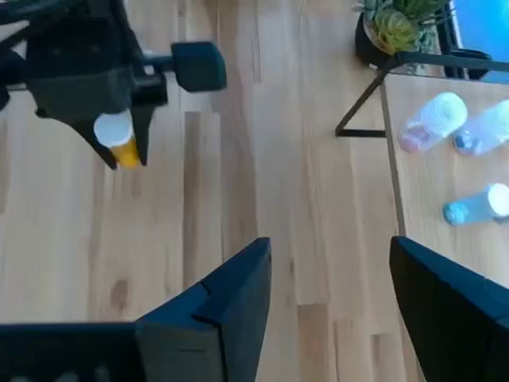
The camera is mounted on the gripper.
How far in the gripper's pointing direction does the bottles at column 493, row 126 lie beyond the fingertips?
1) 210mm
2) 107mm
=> 1) 210mm
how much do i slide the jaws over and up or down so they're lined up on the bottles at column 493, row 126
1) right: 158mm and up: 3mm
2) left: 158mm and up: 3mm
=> 1) right: 158mm and up: 3mm
